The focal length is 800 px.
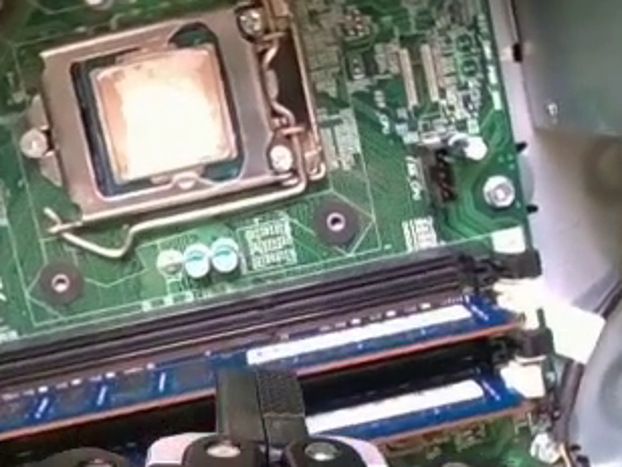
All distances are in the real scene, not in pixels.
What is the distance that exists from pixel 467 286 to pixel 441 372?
0.079ft

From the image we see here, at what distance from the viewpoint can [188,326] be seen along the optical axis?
0.687 feet

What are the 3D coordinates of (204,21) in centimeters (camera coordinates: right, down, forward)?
(-2.7, -5.3, 19.7)

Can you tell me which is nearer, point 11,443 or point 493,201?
point 11,443

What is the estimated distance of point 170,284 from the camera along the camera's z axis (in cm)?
21.2

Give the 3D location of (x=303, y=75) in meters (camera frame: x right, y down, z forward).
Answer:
(-0.002, -0.040, 0.204)

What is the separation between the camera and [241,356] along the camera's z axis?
0.673ft

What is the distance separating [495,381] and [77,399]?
103mm

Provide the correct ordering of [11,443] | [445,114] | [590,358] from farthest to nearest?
[590,358], [445,114], [11,443]

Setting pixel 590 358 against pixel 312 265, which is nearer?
pixel 312 265

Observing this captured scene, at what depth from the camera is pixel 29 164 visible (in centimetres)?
20.2

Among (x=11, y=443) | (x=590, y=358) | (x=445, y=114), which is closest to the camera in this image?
(x=11, y=443)

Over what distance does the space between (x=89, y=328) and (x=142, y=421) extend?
0.032 meters

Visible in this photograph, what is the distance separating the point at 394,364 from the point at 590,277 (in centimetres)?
6.9

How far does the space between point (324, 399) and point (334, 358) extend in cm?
1.1

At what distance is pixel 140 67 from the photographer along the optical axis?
0.196 m

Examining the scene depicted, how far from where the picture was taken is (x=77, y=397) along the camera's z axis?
19.5 centimetres

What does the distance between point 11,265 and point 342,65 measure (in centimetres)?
10.2

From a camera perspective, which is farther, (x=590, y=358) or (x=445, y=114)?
(x=590, y=358)

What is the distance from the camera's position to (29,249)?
0.206 m

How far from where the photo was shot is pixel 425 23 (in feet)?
0.685

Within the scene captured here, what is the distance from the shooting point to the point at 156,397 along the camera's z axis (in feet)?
0.637

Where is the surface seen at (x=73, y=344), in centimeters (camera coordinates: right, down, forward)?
(-6.3, 2.9, 20.7)
